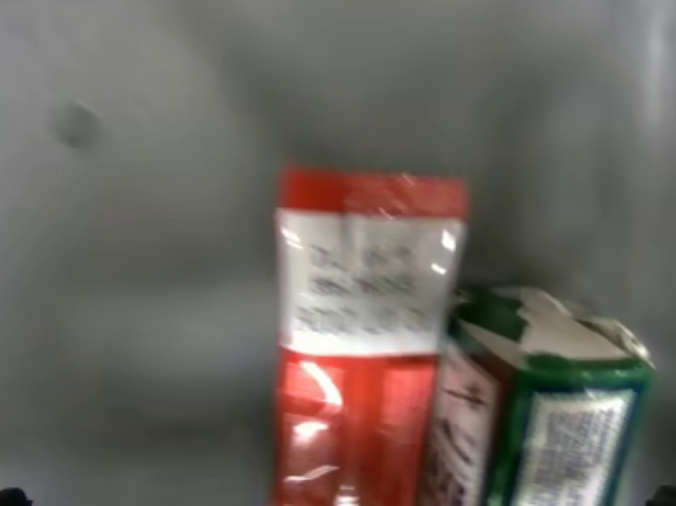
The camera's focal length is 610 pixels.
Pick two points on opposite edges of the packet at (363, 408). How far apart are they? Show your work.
Real size ≈ 2.9 cm
Edges: (279, 403), (428, 413)
Size in pixels = √((428 − 279)² + (413 − 403)²) = 149 px
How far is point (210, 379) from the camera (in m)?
0.118
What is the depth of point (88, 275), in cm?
10.8
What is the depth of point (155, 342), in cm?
11.4
